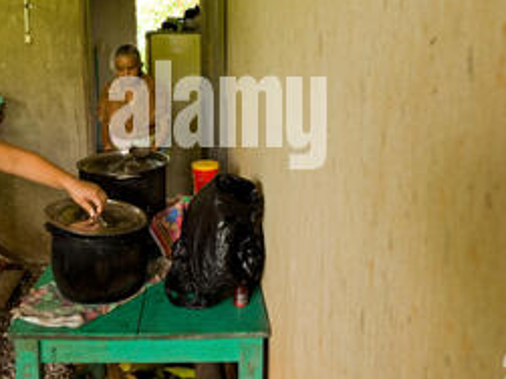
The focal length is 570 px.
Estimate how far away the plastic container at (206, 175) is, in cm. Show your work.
Opposite edges: (196, 160), (196, 193)
Real size ≈ 19.3 cm
Apparent size = 193 − 160 = 33 px
Distance = focal length × real size / apparent size = 570 × 19.3 / 33 = 333.4 cm
